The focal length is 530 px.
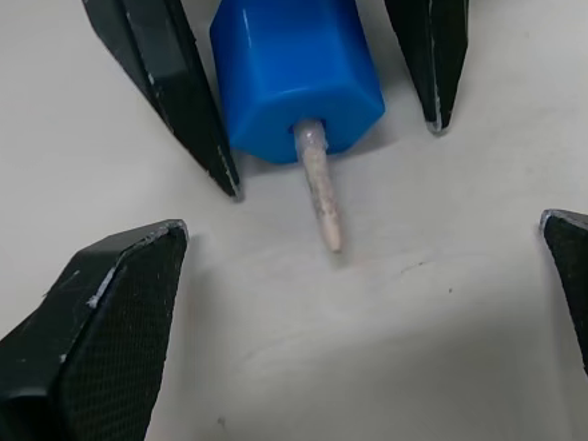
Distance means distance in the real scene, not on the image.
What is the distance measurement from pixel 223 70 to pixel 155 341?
0.054m

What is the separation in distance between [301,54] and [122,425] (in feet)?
0.222

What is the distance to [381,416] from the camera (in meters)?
0.095

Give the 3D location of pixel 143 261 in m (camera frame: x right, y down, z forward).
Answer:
(-0.023, 0.006, 0.081)

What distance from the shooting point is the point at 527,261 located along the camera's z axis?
0.101 meters

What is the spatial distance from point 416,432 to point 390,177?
4.9 cm

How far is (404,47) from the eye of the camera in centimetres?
11.1

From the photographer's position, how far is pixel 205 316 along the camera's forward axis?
0.104 m

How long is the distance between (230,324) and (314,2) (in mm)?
65

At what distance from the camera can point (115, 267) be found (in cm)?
7.3

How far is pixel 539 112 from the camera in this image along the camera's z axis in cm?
10.9

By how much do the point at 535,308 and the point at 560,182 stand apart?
27 mm

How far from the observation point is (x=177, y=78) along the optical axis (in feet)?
0.317

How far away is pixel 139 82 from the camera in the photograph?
9.6 centimetres

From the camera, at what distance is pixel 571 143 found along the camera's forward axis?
106mm

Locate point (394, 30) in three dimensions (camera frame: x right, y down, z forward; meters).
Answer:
(0.022, -0.042, 0.112)

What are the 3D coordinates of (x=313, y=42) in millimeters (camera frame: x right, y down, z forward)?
(4, -33, 97)
